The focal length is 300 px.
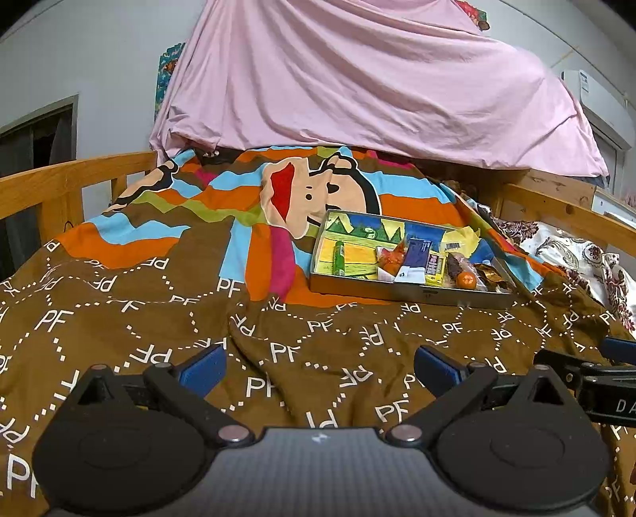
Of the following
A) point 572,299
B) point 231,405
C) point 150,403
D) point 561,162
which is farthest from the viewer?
point 561,162

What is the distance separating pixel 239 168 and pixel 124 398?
2.418 feet

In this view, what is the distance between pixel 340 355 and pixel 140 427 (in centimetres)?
23.9

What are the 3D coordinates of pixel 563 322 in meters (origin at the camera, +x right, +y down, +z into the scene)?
(0.392, 0.075, 0.350)

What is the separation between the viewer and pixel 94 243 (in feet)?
1.13

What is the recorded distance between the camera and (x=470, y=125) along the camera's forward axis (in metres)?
0.71

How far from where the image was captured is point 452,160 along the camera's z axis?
30.63 inches

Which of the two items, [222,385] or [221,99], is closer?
[222,385]

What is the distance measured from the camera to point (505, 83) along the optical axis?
2.100ft

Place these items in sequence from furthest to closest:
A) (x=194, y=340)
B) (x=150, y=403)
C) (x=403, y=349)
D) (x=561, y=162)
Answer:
(x=561, y=162), (x=403, y=349), (x=194, y=340), (x=150, y=403)

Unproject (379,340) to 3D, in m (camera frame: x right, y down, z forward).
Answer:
(0.063, 0.069, 0.306)

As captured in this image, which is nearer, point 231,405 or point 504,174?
point 231,405

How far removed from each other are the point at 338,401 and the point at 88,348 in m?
0.21

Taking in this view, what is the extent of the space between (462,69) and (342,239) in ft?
2.31

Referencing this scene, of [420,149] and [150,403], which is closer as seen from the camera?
[150,403]

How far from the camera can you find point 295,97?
0.82 m

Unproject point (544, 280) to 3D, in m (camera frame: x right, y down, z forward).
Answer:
(0.420, 0.007, 0.434)

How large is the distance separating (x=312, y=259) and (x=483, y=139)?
2.304ft

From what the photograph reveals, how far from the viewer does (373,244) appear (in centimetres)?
58.7

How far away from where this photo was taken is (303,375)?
247 mm

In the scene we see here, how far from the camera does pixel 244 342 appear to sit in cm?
27.9

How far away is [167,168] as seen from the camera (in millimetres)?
677

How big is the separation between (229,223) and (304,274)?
0.528 feet
